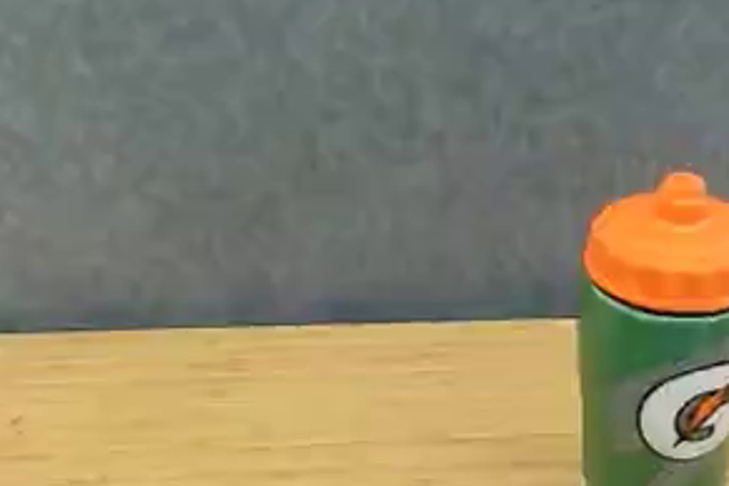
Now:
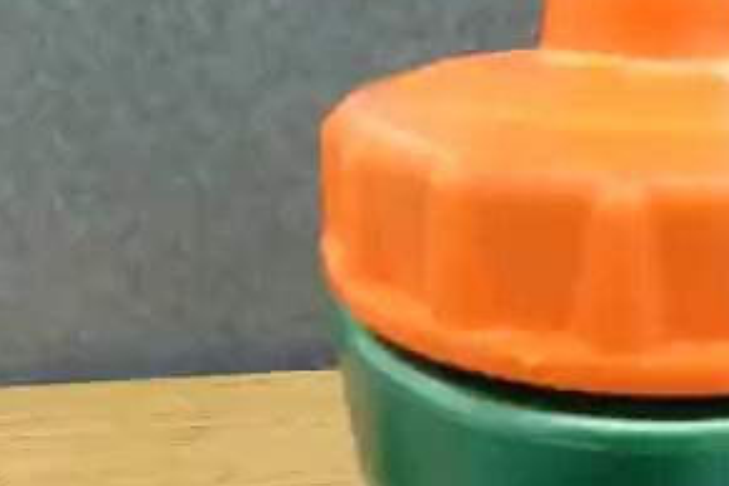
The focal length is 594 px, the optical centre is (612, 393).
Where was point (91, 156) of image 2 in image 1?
[114, 82]
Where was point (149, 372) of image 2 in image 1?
[175, 321]
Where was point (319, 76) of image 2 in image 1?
out of view
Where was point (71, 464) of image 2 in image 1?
[94, 414]
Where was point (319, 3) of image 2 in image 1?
out of view
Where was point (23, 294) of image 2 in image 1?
[45, 233]
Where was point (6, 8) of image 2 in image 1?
out of view
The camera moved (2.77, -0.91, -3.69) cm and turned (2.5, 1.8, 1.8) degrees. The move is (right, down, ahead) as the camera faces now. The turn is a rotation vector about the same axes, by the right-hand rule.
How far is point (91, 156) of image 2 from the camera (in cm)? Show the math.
Match in image 1: (114, 82)
Lens distortion: too large to triangulate
Depth by eye ≈ 44.4 cm
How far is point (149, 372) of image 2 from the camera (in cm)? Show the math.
Match in image 1: (175, 321)
Lens distortion: small
With the camera's turn undone = (175, 321) rotated by (-2.5, -1.8, -1.8) degrees = (146, 360)
Disparity in y = 360 - 372 = -12 px
Pixels from centre = 360 - 393 = -33 px
Depth = (focal length * move down - pixels from centre * move ahead) / disparity = (594 * (-0.91) - (-33) * (-3.69)) / (-12) = (-540.54 - 121.77) / (-12) = -662.31 / (-12) = 55.2 cm
